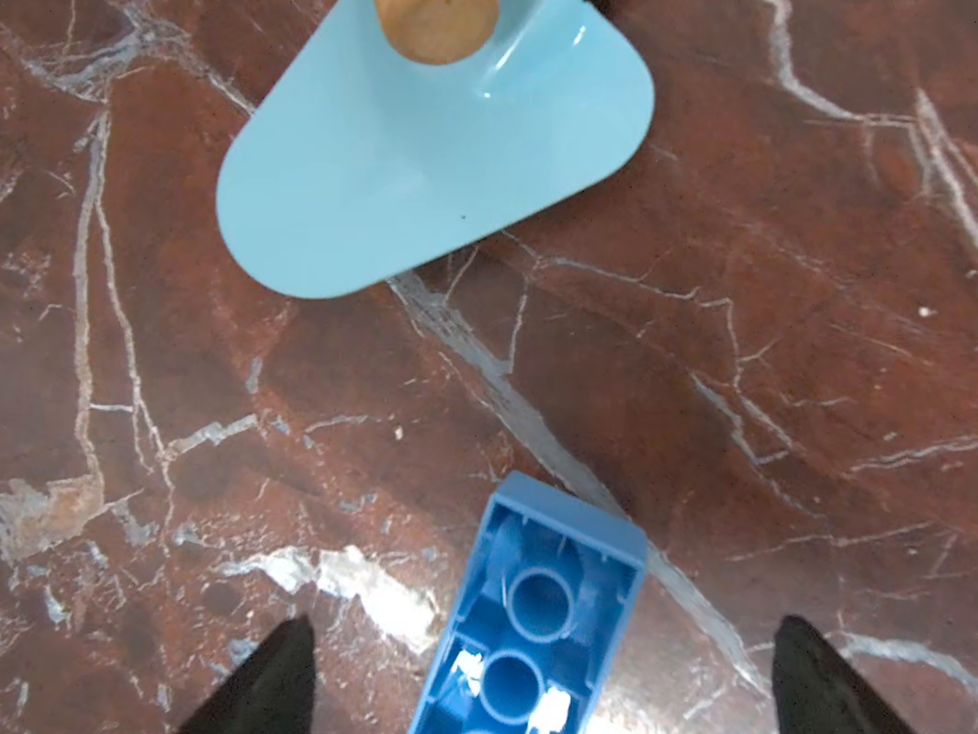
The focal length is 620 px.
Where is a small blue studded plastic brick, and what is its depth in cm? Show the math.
Pixel: (558, 558)
Opposite edges: (439, 648), (596, 705)
Apparent size = √((596 - 439)² + (705 - 648)²) = 167 px
True size ≈ 3.2 cm
Depth = focal length · true size / apparent size = 620 · 3.2 / 167 = 11.9 cm
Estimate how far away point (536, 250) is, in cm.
14.1
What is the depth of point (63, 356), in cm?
16.1
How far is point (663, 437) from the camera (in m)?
0.14
